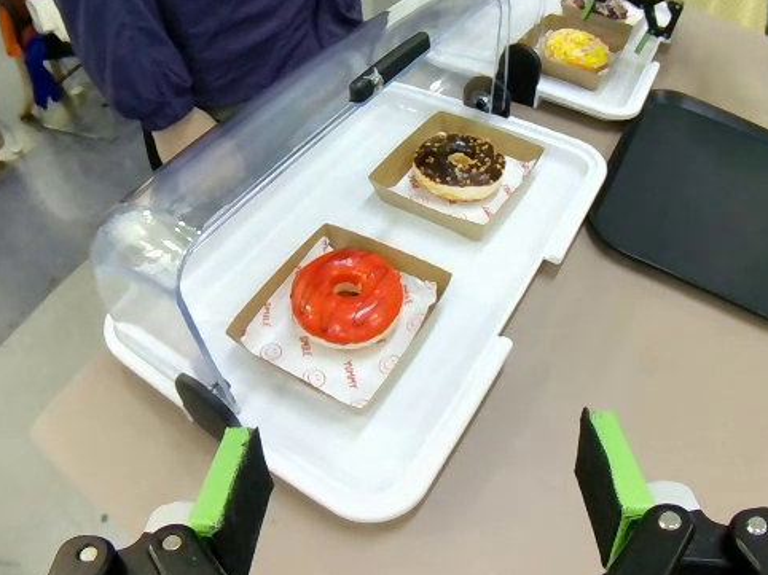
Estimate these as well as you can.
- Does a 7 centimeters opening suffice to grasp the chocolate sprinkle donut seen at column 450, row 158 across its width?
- no
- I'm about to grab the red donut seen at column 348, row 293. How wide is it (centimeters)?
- 8.8 centimeters
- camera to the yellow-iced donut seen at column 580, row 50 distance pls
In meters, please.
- 0.724 meters
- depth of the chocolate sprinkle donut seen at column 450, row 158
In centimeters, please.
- 57.8 centimeters
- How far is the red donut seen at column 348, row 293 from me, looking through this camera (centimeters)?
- 46.7 centimeters
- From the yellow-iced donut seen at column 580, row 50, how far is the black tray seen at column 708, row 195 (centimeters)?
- 27.5 centimeters
